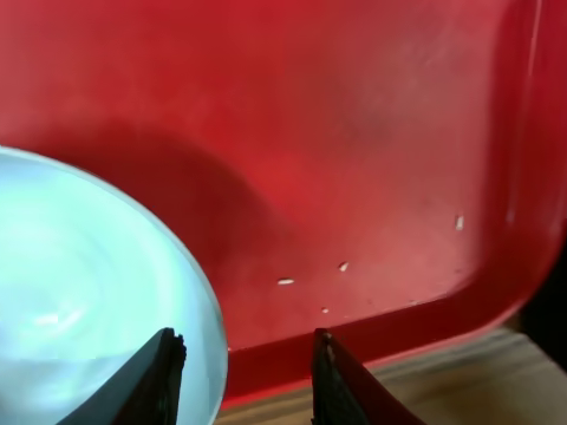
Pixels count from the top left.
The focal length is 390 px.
Is point (79,24) out past 0.05 metres from the camera? Return JSON.
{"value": true}
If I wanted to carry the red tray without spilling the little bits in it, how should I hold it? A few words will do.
Keep it level, with both hands.
Out of the small pale blue bowl at (24,272) and the red tray at (365,106), which is closer in? Return JSON.
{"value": "small pale blue bowl"}
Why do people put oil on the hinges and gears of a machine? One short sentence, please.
Oil reduces friction, so the moving parts run smoothly and wear out more slowly.
Estimate the camera's range to point (405,38). (Unit: m) Return JSON.
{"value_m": 0.140}
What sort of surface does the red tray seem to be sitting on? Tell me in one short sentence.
The red tray is sitting on a brown, wooden-looking surface.
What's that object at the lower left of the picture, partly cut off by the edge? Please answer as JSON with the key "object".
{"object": "round, pale blue bowl-like container"}
